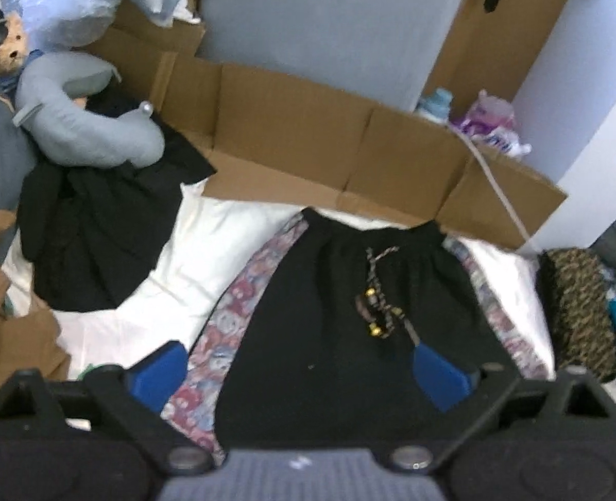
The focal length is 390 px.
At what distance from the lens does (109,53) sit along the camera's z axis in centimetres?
63.3

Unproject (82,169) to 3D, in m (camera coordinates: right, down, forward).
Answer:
(-0.355, -0.125, 0.521)

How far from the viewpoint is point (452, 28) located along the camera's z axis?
81.3cm

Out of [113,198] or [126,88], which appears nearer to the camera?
[113,198]

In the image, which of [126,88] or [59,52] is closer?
[59,52]

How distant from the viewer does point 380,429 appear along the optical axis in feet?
1.646

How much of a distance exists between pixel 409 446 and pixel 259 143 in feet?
2.584

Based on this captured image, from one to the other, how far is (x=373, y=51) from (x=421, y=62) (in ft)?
0.328

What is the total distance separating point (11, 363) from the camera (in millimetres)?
371

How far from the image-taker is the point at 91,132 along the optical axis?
47.7cm

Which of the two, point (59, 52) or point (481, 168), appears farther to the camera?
point (481, 168)

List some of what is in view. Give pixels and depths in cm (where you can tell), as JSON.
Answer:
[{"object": "crumpled black garment", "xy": [98, 227], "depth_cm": 50.9}, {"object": "small teddy bear", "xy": [11, 47]}, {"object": "grey neck pillow", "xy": [93, 119], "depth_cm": 47.6}]

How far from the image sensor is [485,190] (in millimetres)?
752

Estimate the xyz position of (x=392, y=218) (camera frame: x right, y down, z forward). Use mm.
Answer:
(180, -67, 809)

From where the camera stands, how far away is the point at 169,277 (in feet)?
1.871

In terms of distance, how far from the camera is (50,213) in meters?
0.487

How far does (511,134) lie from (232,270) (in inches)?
24.96

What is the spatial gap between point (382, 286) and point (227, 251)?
268 millimetres
